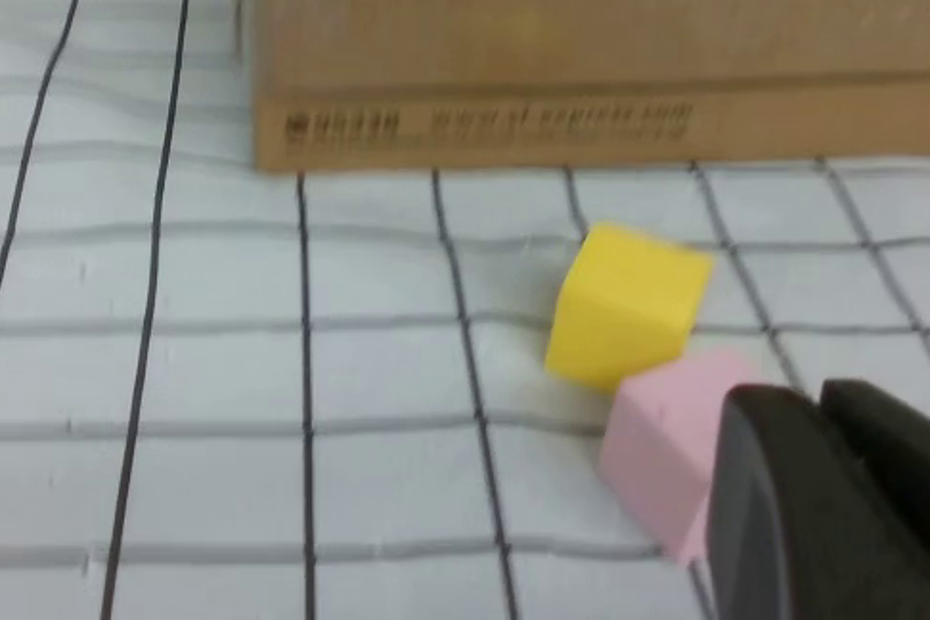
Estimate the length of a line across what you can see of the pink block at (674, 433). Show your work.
Actual size ≈ 4.8 cm
Edges: (641, 525), (704, 351)
Apparent size = sqrt((704 - 641)^2 + (525 - 351)^2) = 185 px
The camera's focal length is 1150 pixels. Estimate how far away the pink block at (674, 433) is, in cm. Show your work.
Depth = focal length * actual size / apparent size = 1150 * 4.8 / 185 = 29.8 cm
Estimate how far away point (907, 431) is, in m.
0.098
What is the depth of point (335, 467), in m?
0.311
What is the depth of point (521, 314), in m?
0.358
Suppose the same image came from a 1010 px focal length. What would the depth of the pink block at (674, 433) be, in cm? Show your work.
Depth = focal length * actual size / apparent size = 1010 * 4.8 / 185 = 26.2 cm
